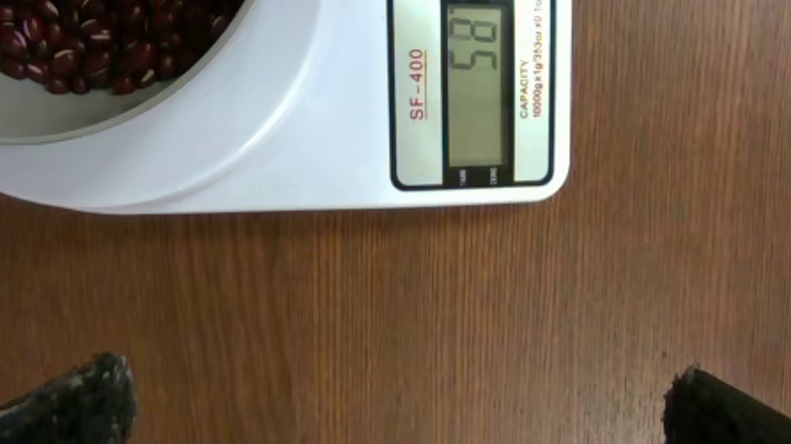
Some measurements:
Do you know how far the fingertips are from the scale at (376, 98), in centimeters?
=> About 11.0 centimeters
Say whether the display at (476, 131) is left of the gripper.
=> Nope
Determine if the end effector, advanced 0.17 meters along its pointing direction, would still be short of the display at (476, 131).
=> Nope
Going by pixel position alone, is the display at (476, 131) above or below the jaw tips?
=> Above
